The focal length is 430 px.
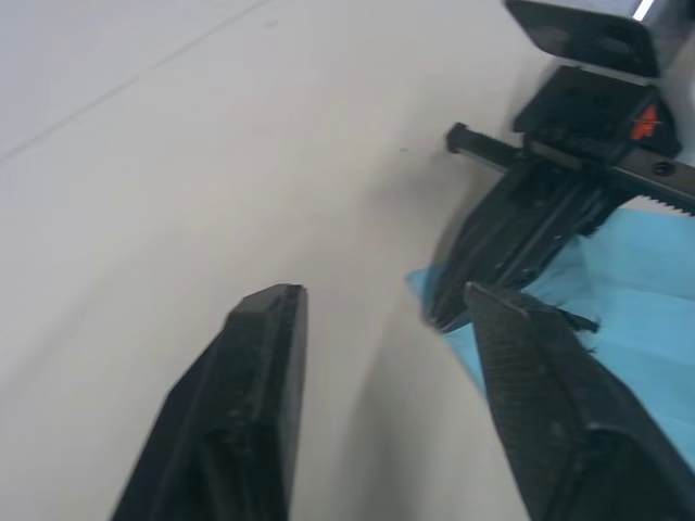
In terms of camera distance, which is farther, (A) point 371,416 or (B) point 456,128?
(B) point 456,128

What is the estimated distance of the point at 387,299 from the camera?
0.176 meters

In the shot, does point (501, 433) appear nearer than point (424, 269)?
Yes

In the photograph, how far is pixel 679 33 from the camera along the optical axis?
12.7 centimetres

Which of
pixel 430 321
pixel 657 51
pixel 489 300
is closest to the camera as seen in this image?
pixel 489 300

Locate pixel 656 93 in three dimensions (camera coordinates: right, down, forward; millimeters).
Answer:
(104, -56, 142)

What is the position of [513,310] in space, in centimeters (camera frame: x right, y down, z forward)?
(3.0, 0.9, 7.6)

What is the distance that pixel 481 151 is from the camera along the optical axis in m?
0.191

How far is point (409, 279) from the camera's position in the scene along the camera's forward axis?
0.602ft

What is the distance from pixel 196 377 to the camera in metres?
0.064

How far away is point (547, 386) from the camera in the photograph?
0.209 ft

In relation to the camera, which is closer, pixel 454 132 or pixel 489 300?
pixel 489 300

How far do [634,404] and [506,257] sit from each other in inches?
3.62

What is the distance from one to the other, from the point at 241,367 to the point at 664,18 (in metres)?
0.142

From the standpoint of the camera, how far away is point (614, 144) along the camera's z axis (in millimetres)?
139

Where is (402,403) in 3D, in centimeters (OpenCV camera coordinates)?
(1.9, 5.0, 14.8)

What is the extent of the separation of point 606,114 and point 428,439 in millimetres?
124

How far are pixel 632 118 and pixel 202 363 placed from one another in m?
0.152

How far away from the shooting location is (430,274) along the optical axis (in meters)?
0.186

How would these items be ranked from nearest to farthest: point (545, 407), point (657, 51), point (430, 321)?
1. point (545, 407)
2. point (657, 51)
3. point (430, 321)

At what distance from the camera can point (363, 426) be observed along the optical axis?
0.142 meters
